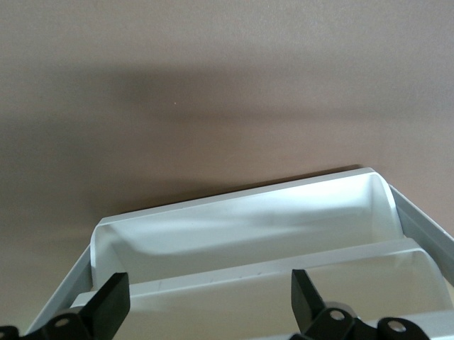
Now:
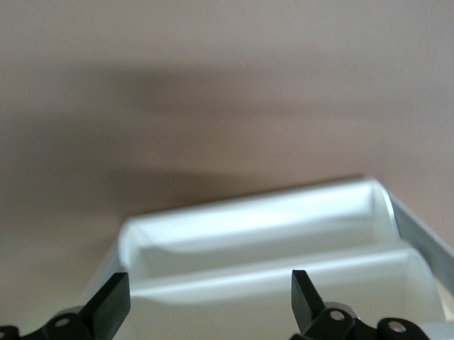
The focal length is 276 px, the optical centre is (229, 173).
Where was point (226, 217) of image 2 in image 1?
[208, 215]
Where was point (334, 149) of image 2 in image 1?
[326, 135]
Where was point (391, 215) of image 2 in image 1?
[392, 207]
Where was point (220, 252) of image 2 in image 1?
[203, 254]
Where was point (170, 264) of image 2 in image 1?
[149, 268]
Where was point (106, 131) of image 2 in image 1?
[70, 121]
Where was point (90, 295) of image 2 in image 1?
[54, 307]
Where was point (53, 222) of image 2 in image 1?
[20, 225]
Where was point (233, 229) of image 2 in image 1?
[216, 228]
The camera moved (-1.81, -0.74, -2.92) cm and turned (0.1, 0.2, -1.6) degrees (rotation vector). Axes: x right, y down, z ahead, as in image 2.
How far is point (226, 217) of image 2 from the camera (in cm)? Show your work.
In image 1: (208, 215)
Lens distortion: small
With the camera's turn undone = (208, 215) rotated by (-0.1, -0.2, 1.6) degrees = (206, 215)
Shift in x = 206 - 226 = -20 px
Pixels from centre = 206 - 229 = -23 px
Depth = (focal length * move right - pixels from centre * move ahead) / shift = (276 * (-1.81) - (-23) * (-2.92)) / (-20) = (-499.56 - 67.16) / (-20) = -566.72 / (-20) = 28.3 cm
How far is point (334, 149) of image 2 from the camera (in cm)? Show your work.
In image 1: (326, 135)
Lens distortion: small
With the camera's turn undone = (326, 135) rotated by (-0.1, -0.2, 1.6) degrees = (326, 138)
Shift in y = 138 - 149 = -11 px
Pixels from centre = 138 - 173 = -35 px
Depth = (focal length * move down - pixels from centre * move ahead) / shift = (276 * (-0.74) - (-35) * (-2.92)) / (-11) = (-204.24 - 102.2) / (-11) = -306.44 / (-11) = 27.9 cm
